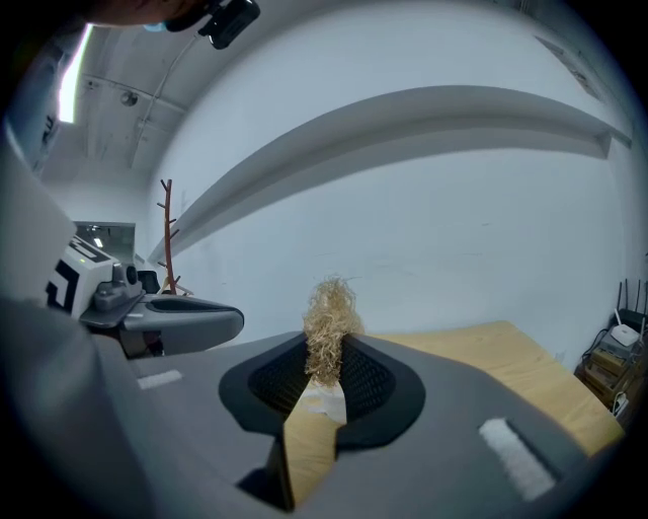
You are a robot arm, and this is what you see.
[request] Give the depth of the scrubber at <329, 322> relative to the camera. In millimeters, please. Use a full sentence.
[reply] Seen from the camera, the scrubber at <329, 322> lies at a depth of 91 mm.
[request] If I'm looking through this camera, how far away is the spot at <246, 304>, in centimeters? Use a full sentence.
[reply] Looking through the camera, the spot at <246, 304> is about 75.1 cm away.
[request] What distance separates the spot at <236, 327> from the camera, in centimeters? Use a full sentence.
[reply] The spot at <236, 327> appears at a camera distance of 12.0 cm.
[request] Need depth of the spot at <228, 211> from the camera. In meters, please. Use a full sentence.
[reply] Measured from the camera, the spot at <228, 211> is 0.777 m away.
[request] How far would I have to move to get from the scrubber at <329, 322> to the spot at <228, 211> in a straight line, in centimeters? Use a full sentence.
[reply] The distance from the scrubber at <329, 322> to the spot at <228, 211> is 93.5 cm.
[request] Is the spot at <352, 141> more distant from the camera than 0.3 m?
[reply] Yes.
